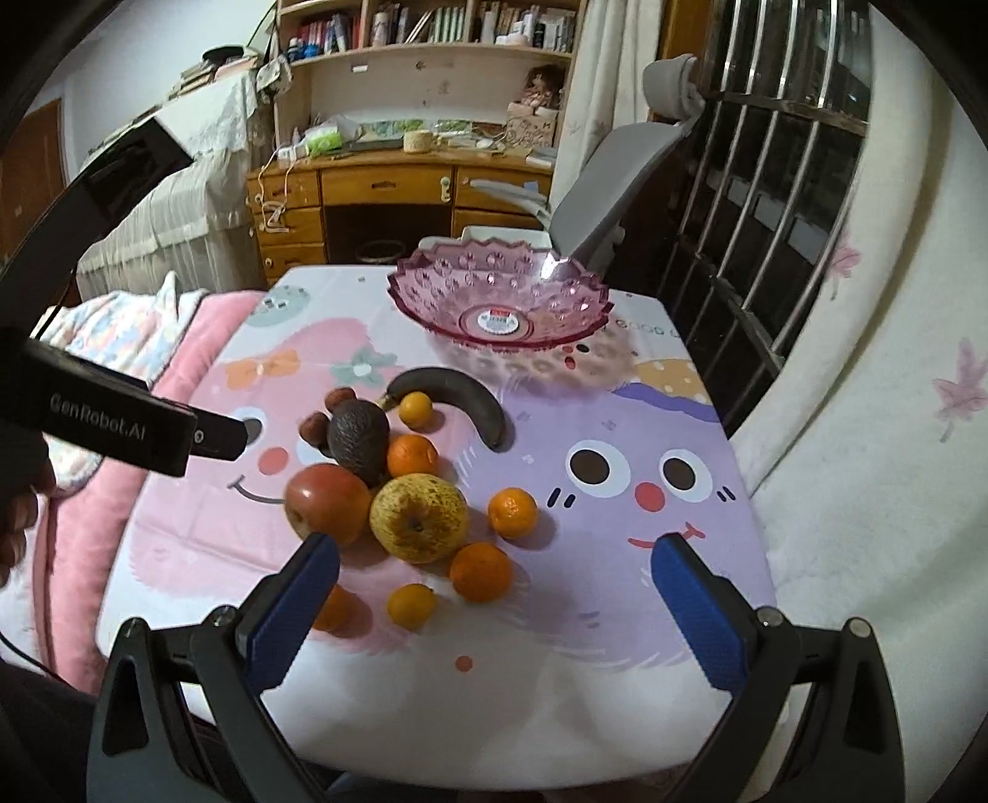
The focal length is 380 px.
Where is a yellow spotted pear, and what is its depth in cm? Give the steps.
Pixel: (420, 517)
Edge pixels: (373, 499), (466, 538)
Size in pixels = √((466 − 373)² + (538 − 499)²) = 101 px
Real size ≈ 7.2 cm
Depth = focal length × real size ÷ size in pixels = 380 × 7.2 ÷ 101 = 27.1 cm
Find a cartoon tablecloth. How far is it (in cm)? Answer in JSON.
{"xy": [618, 482], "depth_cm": 35.2}
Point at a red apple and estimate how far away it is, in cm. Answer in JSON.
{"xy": [326, 504], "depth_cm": 25.0}
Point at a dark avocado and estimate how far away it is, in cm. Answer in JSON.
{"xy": [359, 440], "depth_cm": 29.9}
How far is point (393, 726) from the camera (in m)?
0.196
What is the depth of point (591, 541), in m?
0.310
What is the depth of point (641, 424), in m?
0.406
